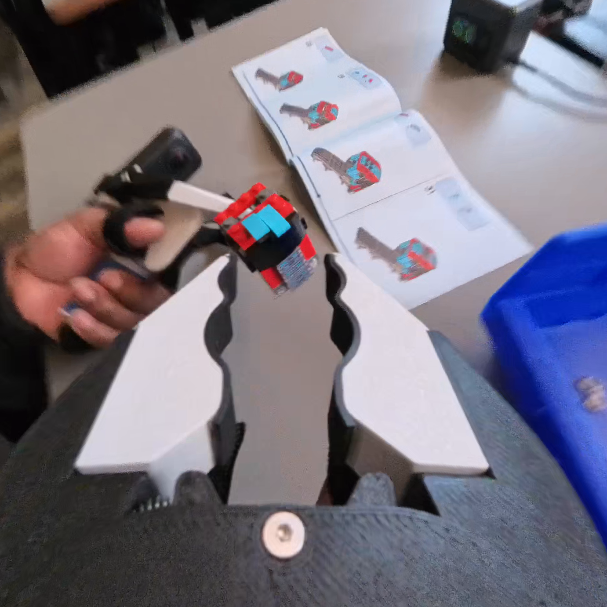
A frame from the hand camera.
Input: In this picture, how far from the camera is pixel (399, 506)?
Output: 0.071 m
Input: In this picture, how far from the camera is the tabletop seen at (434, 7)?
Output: 0.431 m
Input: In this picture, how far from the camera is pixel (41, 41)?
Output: 1.028 m
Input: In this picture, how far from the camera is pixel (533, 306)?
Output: 0.219 m
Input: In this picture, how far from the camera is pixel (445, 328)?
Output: 0.264 m
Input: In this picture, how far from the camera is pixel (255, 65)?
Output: 0.430 m
